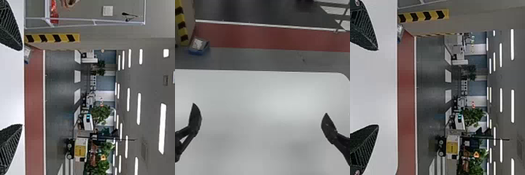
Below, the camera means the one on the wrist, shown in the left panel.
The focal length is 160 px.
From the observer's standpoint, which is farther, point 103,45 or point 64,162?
point 64,162

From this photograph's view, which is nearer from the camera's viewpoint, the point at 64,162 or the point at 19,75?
the point at 19,75

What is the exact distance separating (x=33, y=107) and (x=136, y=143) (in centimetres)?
532.3

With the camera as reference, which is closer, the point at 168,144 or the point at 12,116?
the point at 12,116

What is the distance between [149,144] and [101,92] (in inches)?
275.17

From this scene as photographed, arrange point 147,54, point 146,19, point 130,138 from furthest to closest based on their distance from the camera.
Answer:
point 130,138, point 147,54, point 146,19

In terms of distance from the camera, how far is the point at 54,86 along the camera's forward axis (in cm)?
393.1

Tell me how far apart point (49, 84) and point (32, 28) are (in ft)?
5.445

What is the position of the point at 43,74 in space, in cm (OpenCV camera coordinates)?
(-89.2, -25.9, 317.2)

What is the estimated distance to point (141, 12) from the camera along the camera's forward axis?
1.963m

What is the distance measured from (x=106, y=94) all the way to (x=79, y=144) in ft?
22.812

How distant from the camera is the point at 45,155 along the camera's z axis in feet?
11.025

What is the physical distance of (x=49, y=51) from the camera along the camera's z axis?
3506 millimetres

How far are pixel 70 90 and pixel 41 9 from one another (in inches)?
159.01

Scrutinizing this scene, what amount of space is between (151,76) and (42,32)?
13.079ft

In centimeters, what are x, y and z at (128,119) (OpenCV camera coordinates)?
(224.4, 177.1, 867.7)

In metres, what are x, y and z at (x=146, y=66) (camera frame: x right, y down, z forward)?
(2.076, -0.755, 5.558)

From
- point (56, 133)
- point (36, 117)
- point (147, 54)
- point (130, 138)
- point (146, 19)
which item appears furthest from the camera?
point (130, 138)

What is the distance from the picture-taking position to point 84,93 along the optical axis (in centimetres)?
1068.7

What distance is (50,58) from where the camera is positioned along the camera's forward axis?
141.75 inches

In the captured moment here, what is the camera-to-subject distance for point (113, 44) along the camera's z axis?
238.2 cm

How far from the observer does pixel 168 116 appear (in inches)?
146.29

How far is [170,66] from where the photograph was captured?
3.676m
